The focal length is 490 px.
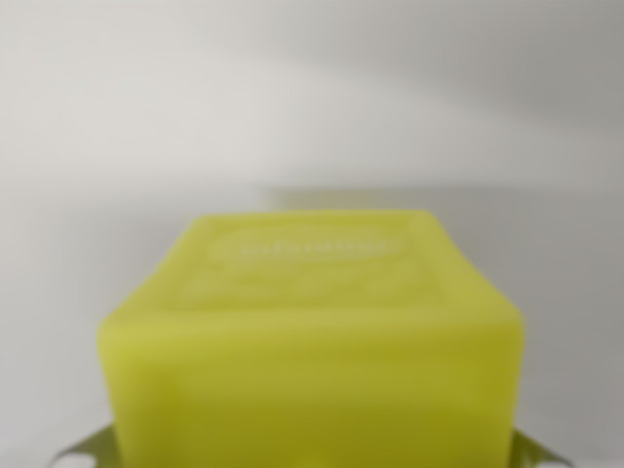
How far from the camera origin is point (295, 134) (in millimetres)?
132

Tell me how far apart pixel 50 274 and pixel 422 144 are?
113 millimetres

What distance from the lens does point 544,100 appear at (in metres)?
0.13

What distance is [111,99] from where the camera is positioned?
0.427ft

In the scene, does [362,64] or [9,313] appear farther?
[9,313]

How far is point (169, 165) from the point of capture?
5.31 inches

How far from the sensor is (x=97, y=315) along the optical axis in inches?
5.85

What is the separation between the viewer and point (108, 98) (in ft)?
0.43

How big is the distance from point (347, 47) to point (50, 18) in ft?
0.25

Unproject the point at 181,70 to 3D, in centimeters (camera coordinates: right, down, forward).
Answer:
(-3.5, -4.2, 12.8)

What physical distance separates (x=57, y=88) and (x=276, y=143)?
0.06 m

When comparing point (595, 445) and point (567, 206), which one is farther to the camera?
point (595, 445)

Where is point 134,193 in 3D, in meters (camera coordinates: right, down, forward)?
(-0.051, -0.012, 0.137)

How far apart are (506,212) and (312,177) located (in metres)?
0.05

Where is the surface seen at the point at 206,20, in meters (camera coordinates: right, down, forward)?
(-0.028, -0.054, 0.124)

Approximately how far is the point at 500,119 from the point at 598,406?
3.74 inches

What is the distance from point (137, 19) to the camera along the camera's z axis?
124 millimetres

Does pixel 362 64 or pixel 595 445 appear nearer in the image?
pixel 362 64

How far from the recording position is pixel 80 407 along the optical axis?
0.16 meters

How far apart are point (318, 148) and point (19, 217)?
0.283ft

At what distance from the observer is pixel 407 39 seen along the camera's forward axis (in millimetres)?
124
